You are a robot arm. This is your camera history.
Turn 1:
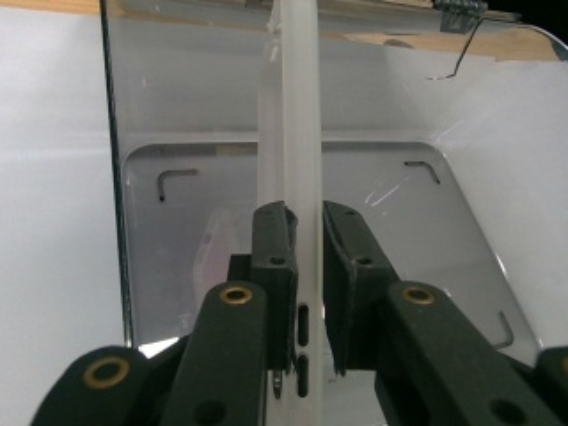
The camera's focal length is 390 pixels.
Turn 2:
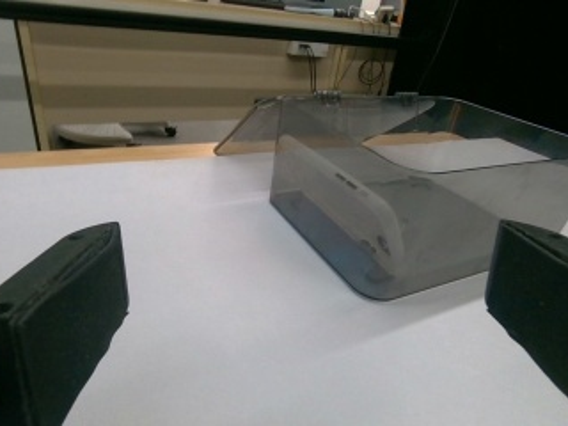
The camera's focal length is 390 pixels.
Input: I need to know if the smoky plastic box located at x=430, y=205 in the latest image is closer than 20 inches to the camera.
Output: yep
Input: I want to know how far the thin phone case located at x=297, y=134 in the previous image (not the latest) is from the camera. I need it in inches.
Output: Estimated at 3.9 inches.
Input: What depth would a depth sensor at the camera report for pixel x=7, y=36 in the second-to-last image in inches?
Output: It's 8.5 inches away.
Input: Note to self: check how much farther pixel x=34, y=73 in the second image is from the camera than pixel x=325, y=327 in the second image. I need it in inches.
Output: About 36.3 inches further away.
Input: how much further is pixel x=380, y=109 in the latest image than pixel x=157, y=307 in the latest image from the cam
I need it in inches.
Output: Roughly 6.8 inches farther from the camera.
